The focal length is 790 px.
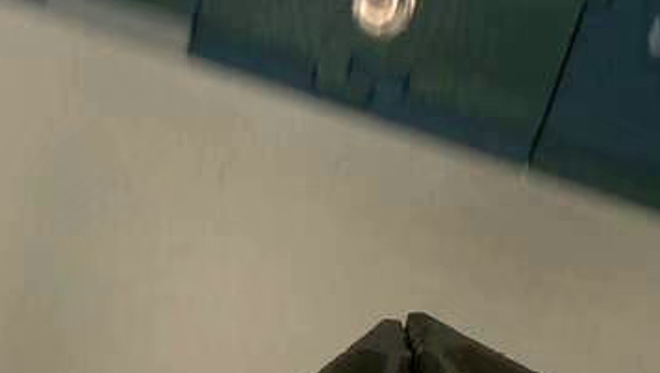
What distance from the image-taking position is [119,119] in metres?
0.325

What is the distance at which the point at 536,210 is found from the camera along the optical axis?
288 mm

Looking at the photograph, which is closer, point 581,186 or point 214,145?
point 581,186

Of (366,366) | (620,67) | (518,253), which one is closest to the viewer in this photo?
(366,366)

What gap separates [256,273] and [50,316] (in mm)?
97

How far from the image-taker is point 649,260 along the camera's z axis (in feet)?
0.911

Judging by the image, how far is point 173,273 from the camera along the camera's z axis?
0.329m

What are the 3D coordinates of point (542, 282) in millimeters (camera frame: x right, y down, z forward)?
(79, 36, 291)

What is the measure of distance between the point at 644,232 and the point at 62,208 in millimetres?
233

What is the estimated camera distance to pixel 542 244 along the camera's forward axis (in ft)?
0.947

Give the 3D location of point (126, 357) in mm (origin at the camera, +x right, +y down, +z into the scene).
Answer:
(-87, 73, 338)

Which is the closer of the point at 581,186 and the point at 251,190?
the point at 581,186

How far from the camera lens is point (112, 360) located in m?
0.340

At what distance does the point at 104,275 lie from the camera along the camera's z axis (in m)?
0.336

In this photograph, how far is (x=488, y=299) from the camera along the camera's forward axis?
0.298 metres

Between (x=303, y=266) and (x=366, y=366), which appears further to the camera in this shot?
(x=303, y=266)

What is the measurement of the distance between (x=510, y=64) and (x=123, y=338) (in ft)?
0.697

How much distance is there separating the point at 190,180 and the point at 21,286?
0.093 meters

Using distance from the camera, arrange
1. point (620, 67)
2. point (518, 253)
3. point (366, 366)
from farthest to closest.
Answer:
point (518, 253)
point (620, 67)
point (366, 366)

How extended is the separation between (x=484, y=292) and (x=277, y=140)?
10.0 centimetres

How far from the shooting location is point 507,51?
20.7 cm

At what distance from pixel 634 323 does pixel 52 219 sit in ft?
0.782

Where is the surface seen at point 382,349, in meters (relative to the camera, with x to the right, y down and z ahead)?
(0.008, 0.024, 0.116)
